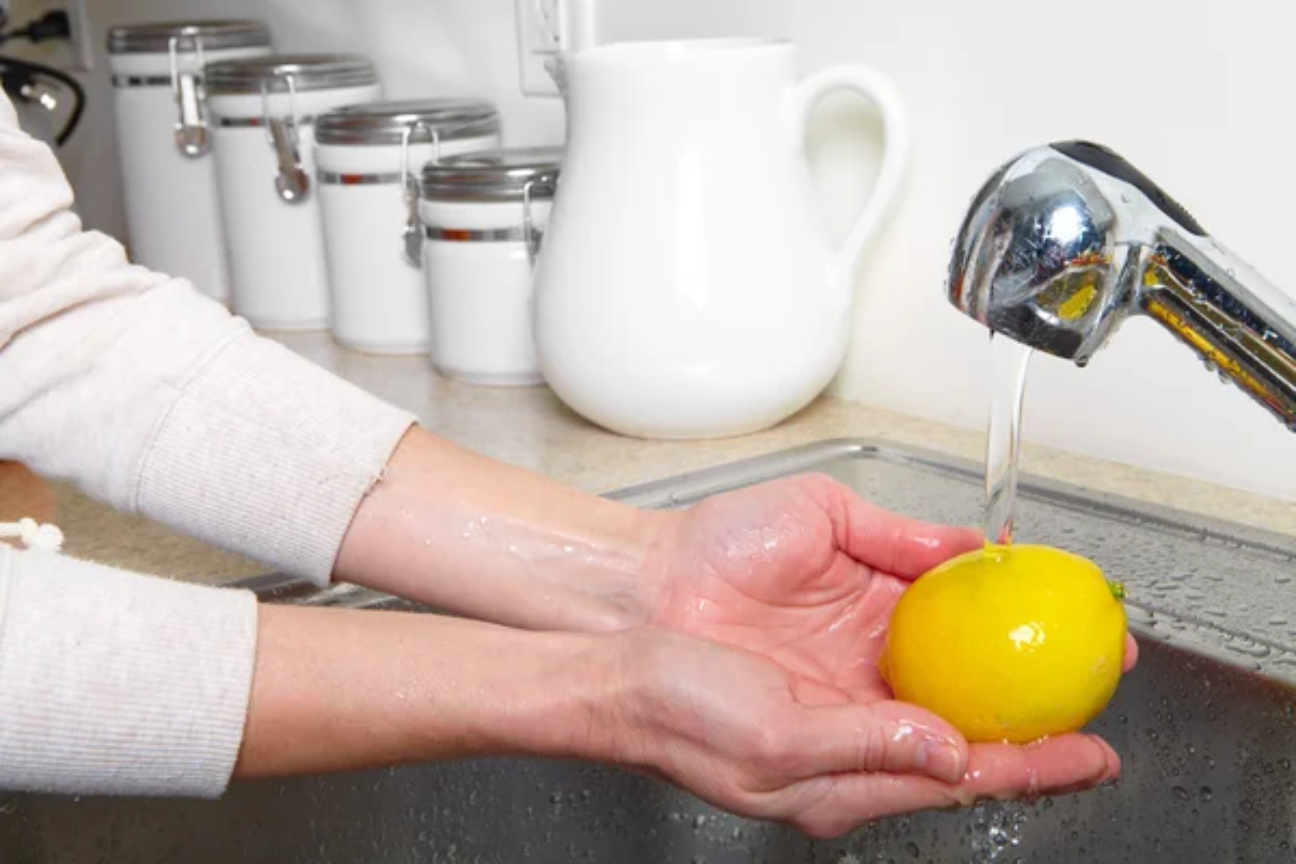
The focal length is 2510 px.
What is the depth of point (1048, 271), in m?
0.898
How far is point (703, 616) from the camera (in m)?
1.102
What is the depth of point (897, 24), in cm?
130.2
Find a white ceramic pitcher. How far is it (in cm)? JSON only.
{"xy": [698, 238], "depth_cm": 126.8}
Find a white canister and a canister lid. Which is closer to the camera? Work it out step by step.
White canister: pixel (173, 141), depth ≈ 174.4 cm
Canister lid: pixel (407, 119), depth ≈ 151.7 cm
Compare the depths: 151.7 < 174.4
Answer: canister lid
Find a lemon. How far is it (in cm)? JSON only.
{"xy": [1009, 642], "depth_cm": 99.5}
